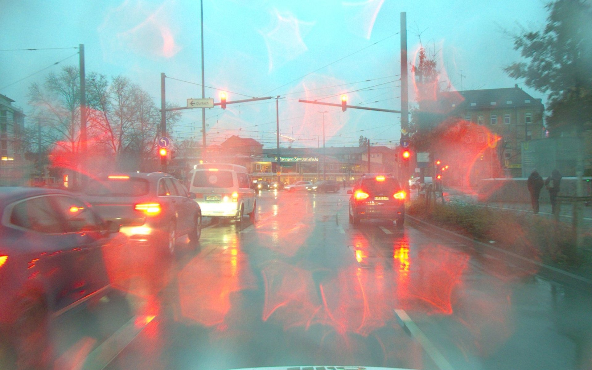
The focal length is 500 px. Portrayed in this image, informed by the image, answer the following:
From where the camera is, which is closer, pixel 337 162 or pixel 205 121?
pixel 337 162

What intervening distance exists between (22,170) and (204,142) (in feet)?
124

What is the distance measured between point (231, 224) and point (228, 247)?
761mm

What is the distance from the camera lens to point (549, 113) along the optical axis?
963 centimetres

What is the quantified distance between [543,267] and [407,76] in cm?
2134

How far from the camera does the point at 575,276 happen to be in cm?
780

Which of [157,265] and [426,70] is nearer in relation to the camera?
[157,265]

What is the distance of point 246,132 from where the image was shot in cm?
2860

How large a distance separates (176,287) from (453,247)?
36.8 feet

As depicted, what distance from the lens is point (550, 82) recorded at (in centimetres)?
951

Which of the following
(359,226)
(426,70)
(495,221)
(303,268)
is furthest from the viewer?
(426,70)

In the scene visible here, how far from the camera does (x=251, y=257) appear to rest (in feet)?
57.3

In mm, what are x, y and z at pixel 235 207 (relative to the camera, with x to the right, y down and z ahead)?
(-2317, 854, 17584)

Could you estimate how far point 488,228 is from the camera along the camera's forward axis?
12282 mm

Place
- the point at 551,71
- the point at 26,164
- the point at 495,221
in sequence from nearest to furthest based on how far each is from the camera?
the point at 551,71
the point at 495,221
the point at 26,164

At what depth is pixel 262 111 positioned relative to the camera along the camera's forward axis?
2856 cm

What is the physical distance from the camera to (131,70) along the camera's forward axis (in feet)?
88.5

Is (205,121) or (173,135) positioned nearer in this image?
(173,135)

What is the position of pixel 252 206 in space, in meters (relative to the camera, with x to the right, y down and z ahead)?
(-1.99, 0.94, 20.53)

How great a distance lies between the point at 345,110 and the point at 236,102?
6275 mm

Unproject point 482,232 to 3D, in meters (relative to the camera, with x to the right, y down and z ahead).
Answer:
(4.56, 1.22, 12.52)

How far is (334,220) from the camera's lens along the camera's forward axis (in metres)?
17.5

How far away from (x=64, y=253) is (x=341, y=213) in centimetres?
1340
